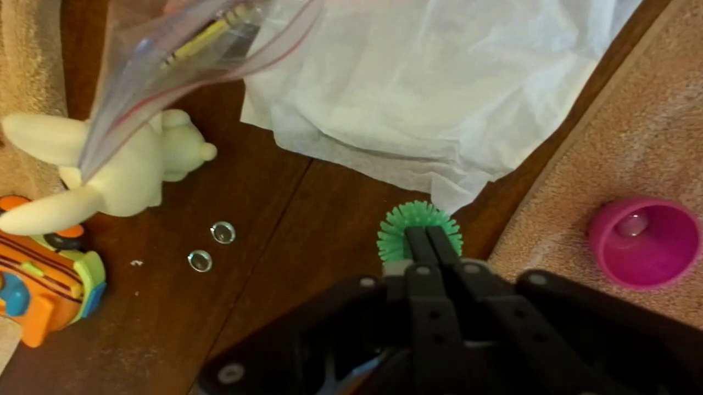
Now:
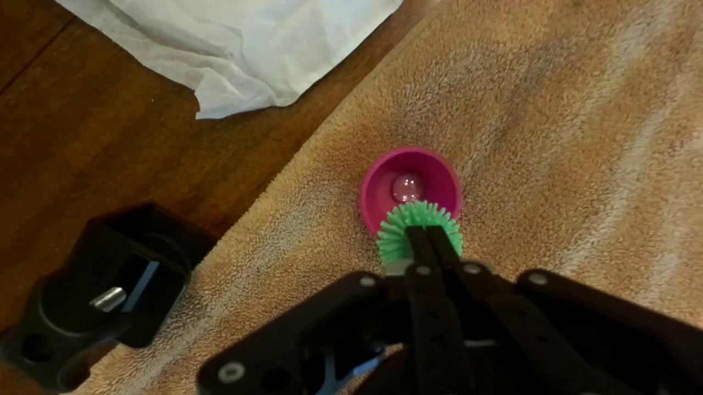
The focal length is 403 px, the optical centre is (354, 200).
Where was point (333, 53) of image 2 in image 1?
[543, 129]
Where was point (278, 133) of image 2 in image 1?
[496, 202]
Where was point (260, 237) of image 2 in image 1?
hidden
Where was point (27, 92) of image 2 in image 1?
[295, 218]
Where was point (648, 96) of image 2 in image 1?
out of view
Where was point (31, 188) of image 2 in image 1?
[313, 282]
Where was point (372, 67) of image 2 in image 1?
[579, 124]
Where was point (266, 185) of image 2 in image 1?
[492, 246]
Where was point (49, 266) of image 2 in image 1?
hidden
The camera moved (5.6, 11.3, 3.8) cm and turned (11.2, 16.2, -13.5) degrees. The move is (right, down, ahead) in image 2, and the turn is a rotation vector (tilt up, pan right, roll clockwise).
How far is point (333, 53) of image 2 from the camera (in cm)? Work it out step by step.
Same point in image 1: (543, 129)
Lens distortion: small
Corrected for the turn = (543, 129) rotated by (-11.2, -16.2, 13.5) degrees = (418, 240)
Parallax in y = 240 − 53 = 187 px
Pixels from centre = 240 − 200 = 40 px
Depth = (focal length × move down − pixels from centre × move ahead) / parallax = (403 × 11.3 − 40 × 3.8) / 187 = (4553.9 − 152) / 187 = 4401.9 / 187 = 23.5 cm
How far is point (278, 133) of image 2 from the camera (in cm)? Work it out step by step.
Same point in image 1: (496, 202)
Lens distortion: small
Corrected for the turn = (496, 202) rotated by (-11.2, -16.2, 13.5) degrees = (366, 299)
Parallax in y = 299 − 133 = 166 px
Pixels from centre = 299 − 200 = 99 px
Depth = (focal length × move down − pixels from centre × move ahead) / parallax = (403 × 11.3 − 99 × 3.8) / 166 = (4553.9 − 376.2) / 166 = 4177.7 / 166 = 25.2 cm
